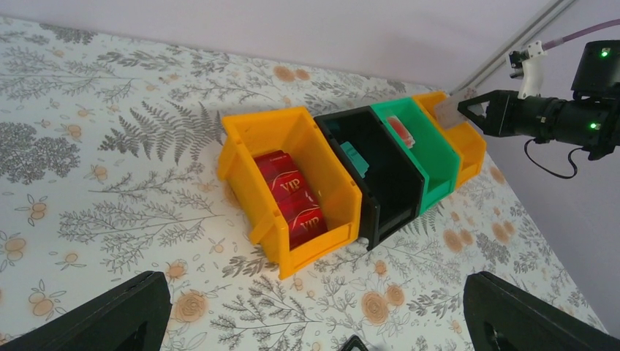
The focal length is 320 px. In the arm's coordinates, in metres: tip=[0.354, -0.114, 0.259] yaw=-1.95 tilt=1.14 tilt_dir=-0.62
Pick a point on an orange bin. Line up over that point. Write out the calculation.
Orange bin: pixel (283, 129)
Where the gripper would land: below the picture
Error right in the picture ≈ 0.052 m
Error up in the picture ≈ 0.268 m
Picture right, in the arm's axes = (cos(yaw), sin(yaw)) = (cos(-1.95), sin(-1.95)) = (-0.370, -0.929)
Picture up, in the arm's axes = (-sin(yaw), cos(yaw)) = (0.929, -0.370)
Move = error right × picture right + error up × picture up = 0.052 × (-0.370, -0.929) + 0.268 × (0.929, -0.370) = (0.230, -0.147) m
Goal = tip + move = (0.354, -0.114) + (0.230, -0.147) = (0.584, -0.261) m
Distance to move = √(0.230² + (-0.147)²) = 0.273 m
Lined up to begin with (within 0.02 m)? 0.273 ≥ 0.02, so no
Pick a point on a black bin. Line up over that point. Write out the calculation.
Black bin: pixel (390, 184)
Where the gripper would land: below the picture
Error right in the picture ≈ 0.239 m
Error up in the picture ≈ 0.251 m
Picture right, in the arm's axes = (cos(yaw), sin(yaw)) = (cos(-1.95), sin(-1.95)) = (-0.370, -0.929)
Picture up, in the arm's axes = (-sin(yaw), cos(yaw)) = (0.929, -0.370)
Move = error right × picture right + error up × picture up = 0.239 × (-0.370, -0.929) + 0.251 × (0.929, -0.370) = (0.145, -0.315) m
Goal = tip + move = (0.354, -0.114) + (0.145, -0.315) = (0.499, -0.429) m
Distance to move = √(0.145² + (-0.315)²) = 0.347 m
Lined up to begin with (within 0.02 m)? 0.347 ≥ 0.02, so no
